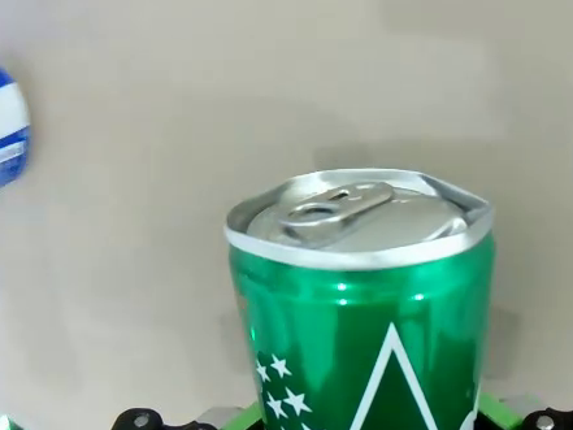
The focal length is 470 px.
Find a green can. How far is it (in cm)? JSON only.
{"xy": [364, 374], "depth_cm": 7.8}
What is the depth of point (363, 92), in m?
0.123
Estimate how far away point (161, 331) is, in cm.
18.5
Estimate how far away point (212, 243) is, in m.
0.157
